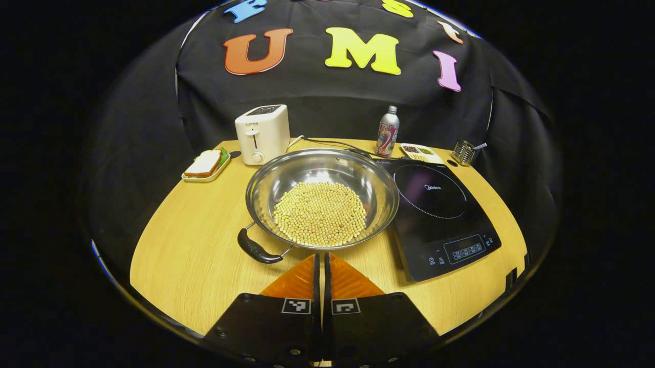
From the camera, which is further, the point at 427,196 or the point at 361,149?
the point at 361,149

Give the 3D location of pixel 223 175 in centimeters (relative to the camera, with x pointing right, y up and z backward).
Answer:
(-29.0, 3.7, -39.7)

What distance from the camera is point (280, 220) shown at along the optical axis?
284 millimetres

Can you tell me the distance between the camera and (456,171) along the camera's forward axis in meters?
0.444

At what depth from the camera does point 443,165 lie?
1.301ft

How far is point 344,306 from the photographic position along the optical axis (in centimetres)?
6.2

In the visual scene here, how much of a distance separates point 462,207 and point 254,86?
832 mm

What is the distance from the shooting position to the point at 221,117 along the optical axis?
1.848ft

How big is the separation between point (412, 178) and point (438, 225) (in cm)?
14.5

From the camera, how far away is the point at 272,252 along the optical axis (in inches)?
9.46

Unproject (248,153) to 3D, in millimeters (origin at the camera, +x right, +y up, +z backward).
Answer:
(-210, 104, -398)

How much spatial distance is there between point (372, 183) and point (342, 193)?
0.226ft

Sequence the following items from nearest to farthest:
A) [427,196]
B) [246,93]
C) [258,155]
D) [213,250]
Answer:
[213,250] < [427,196] < [258,155] < [246,93]

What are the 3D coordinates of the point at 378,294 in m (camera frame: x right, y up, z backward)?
(0.032, -0.075, -0.077)

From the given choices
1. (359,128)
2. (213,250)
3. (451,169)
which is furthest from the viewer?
(359,128)

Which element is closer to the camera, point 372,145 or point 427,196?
point 427,196

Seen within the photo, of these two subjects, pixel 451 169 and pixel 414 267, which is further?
pixel 451 169

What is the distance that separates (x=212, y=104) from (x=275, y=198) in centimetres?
63.0

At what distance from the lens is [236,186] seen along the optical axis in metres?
0.366

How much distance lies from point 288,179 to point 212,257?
246mm

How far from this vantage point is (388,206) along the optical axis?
260 millimetres

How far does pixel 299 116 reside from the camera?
2.084 ft

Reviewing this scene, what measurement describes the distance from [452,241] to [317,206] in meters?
0.266
